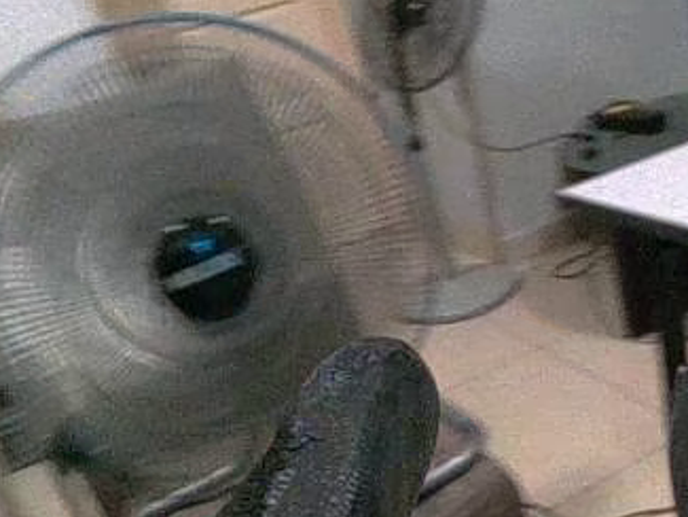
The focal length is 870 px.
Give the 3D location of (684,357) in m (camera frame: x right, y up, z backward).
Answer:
(0.327, -0.095, -0.789)

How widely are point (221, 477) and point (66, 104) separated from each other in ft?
1.425

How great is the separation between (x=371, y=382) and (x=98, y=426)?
809 millimetres

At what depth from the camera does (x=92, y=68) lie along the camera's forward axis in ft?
2.668

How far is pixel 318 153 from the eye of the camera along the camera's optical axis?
863 mm

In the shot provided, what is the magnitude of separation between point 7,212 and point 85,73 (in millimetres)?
140

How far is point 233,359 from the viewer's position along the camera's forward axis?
2.801 ft

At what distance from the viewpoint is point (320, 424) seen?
76 mm

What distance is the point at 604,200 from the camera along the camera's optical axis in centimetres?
73.6

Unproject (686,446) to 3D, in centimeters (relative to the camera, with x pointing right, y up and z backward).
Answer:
(3.6, -2.0, -8.6)

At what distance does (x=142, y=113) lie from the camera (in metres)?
0.822

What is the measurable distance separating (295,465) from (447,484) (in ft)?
2.704

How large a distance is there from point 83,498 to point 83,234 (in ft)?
1.405

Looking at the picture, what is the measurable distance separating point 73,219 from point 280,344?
8.62 inches

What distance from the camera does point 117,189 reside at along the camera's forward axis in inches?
32.05

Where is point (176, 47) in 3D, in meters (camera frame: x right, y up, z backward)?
(-0.151, 0.192, -0.838)

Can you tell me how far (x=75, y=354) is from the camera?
823 mm

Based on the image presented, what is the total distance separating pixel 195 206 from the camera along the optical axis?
82.7 centimetres
